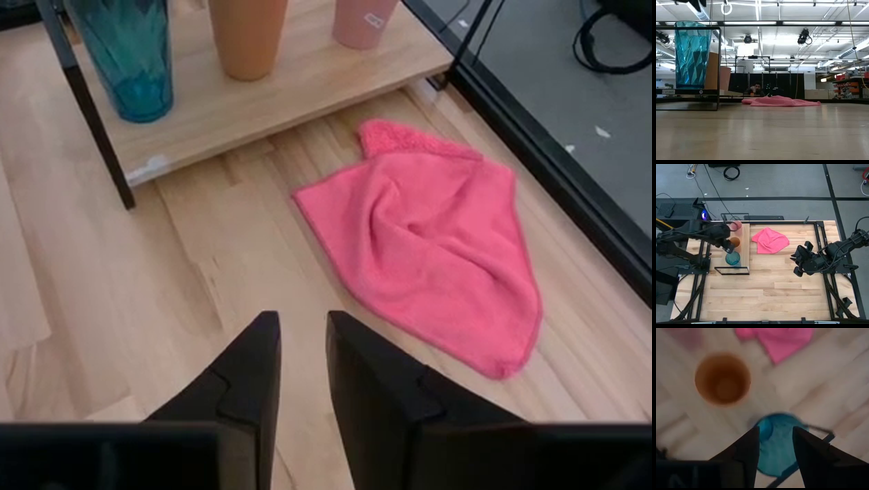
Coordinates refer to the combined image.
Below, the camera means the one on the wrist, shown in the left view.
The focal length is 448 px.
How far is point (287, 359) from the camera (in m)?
0.399
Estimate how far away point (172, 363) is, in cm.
39.1
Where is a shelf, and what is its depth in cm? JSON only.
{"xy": [284, 96], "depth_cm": 47.8}
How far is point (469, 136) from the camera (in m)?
0.524
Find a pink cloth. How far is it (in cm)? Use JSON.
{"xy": [434, 249], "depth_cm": 43.0}
